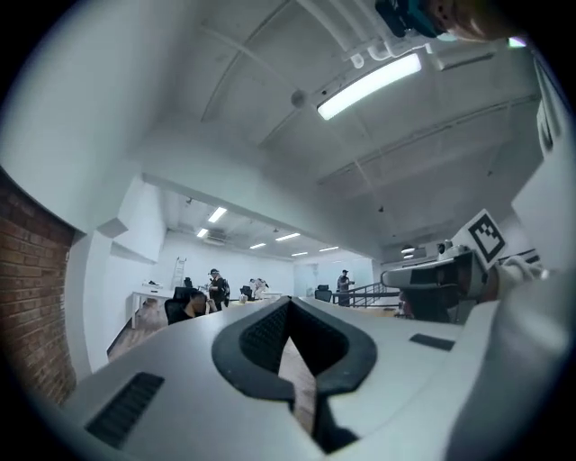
Query: How far is the spot at pixel (351, 122) from me, looking through this camera, in m?
Result: 1.7m.
Query: distance from the spot at pixel (302, 215) to the spot at pixel (347, 225), in m?
Result: 2.0m.
Query: Distance of the spot at pixel (243, 168) from the lens, in m?
Result: 1.7m.
Query: Need depth of the spot at pixel (261, 155) from the camera. I need it in m.
Result: 2.0m.
